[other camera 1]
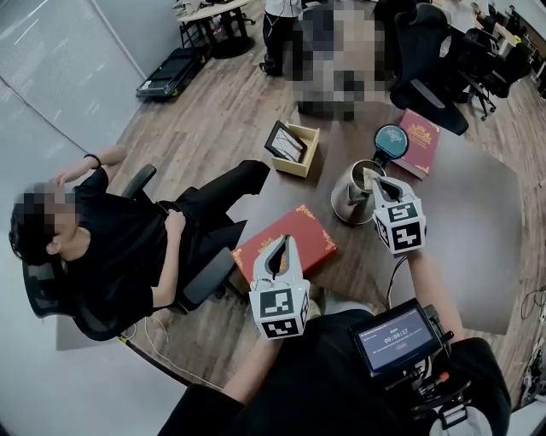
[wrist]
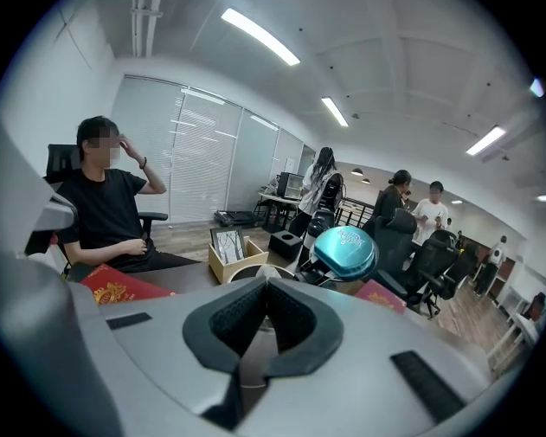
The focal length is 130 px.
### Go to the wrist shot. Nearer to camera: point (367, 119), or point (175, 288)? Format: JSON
{"value": "point (175, 288)"}

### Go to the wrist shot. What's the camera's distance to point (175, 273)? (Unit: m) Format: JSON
{"value_m": 0.33}

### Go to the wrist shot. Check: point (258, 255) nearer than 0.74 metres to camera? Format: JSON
{"value": true}

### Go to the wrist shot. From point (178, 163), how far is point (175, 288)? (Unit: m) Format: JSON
{"value_m": 2.24}

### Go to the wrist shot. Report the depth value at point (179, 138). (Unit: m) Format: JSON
{"value_m": 1.60}

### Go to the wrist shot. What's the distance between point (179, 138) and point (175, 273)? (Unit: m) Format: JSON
{"value_m": 2.28}

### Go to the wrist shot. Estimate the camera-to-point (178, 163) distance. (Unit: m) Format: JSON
{"value_m": 1.75}

